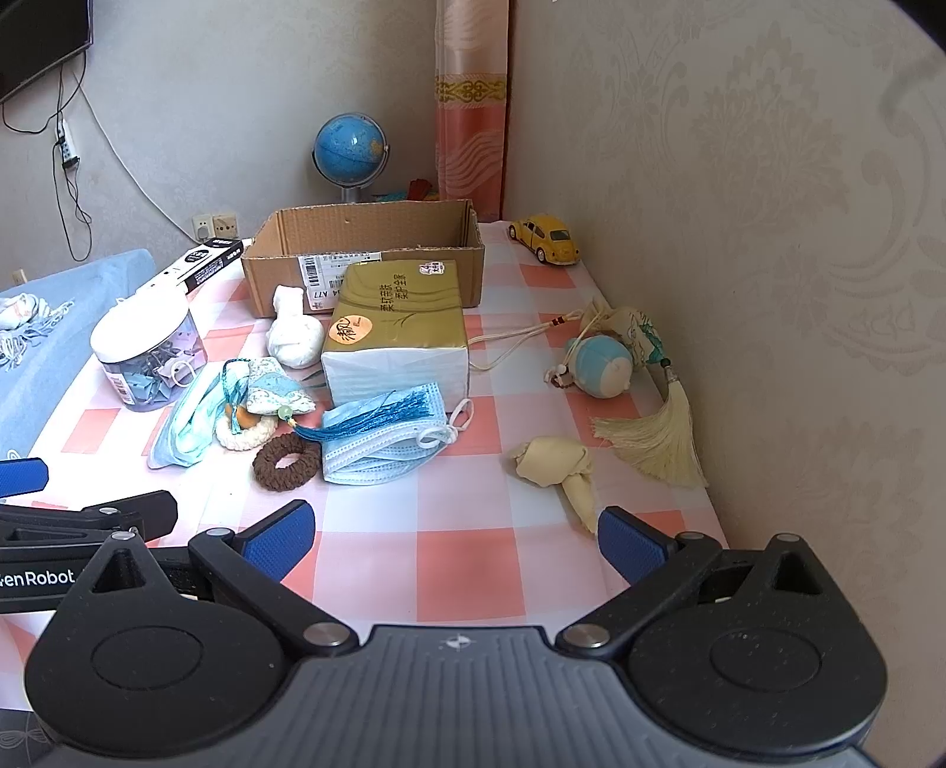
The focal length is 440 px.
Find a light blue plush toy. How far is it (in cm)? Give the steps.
Position in the image: (602, 366)
Edges: (575, 348), (629, 385)
Size in the image = √((629 − 575)² + (385 − 348)²) = 65 px
True size ≈ 4.8 cm
Depth = focal length × true size ÷ size in the image = 440 × 4.8 ÷ 65 = 32.5 cm
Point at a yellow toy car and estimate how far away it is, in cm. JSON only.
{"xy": [543, 233], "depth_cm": 48.6}
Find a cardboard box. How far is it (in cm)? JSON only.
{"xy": [405, 227], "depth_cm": 47.6}
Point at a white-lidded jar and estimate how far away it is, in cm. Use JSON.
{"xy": [146, 342], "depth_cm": 27.9}
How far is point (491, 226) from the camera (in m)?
0.58
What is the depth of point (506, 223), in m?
0.59
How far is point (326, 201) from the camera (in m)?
1.27
